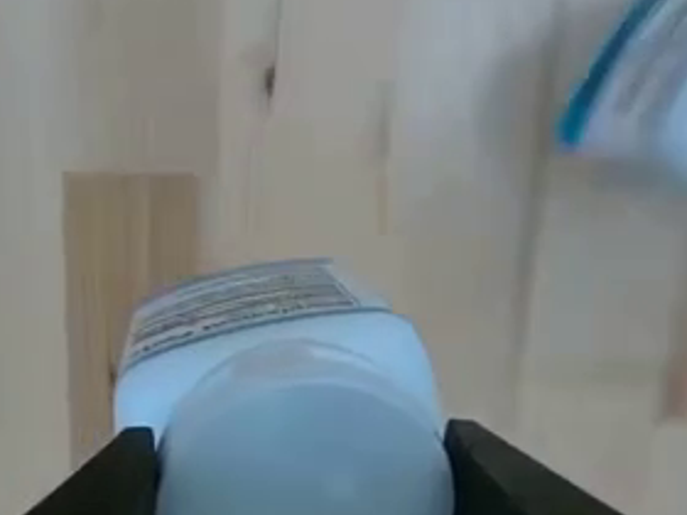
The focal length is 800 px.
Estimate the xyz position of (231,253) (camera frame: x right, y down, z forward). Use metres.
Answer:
(-0.032, -0.001, 0.223)

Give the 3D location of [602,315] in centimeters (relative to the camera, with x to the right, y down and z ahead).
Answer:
(7.3, 1.7, 24.4)

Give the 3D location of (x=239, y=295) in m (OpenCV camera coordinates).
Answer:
(-0.018, 0.006, 0.134)

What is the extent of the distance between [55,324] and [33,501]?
57 millimetres

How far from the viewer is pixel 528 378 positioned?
244mm

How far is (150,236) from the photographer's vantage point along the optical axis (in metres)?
0.218

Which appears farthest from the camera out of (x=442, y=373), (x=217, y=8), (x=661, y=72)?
(x=442, y=373)

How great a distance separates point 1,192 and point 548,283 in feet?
0.509

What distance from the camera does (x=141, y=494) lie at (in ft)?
0.283

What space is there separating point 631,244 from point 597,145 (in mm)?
43

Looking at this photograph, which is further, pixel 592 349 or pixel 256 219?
pixel 592 349

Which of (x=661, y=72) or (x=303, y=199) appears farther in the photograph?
(x=303, y=199)

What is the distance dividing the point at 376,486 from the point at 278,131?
138 millimetres

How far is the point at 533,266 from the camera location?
238mm

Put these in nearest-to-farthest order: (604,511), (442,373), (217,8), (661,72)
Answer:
(604,511) < (661,72) < (217,8) < (442,373)

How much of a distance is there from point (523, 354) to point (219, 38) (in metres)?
0.124

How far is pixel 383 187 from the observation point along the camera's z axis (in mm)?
227

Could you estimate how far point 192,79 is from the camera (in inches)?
8.38

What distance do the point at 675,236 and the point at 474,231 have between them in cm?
5.7

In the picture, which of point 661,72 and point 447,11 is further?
point 447,11

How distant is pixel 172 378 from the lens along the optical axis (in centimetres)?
11.2

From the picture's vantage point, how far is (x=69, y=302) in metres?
0.218

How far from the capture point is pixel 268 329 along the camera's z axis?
0.116 m
